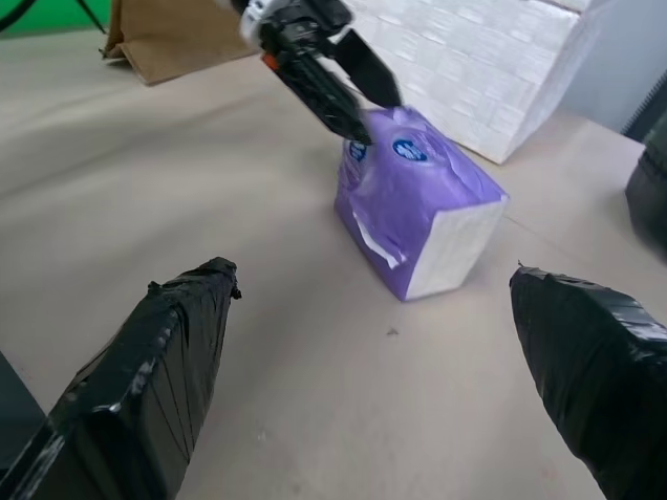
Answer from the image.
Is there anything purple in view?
Yes, there is something purple in view.
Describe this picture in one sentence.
A robot gripper is touching a purple and white packet on a pale table, with a white box and a brown bag behind it and two black-wrapped gripper fingers in the foreground.
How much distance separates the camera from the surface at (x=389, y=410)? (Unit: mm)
I'd estimate 228 millimeters.
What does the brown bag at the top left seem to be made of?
Paper
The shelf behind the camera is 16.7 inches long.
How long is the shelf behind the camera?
The shelf is 16.7 inches long.
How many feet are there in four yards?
12 feet
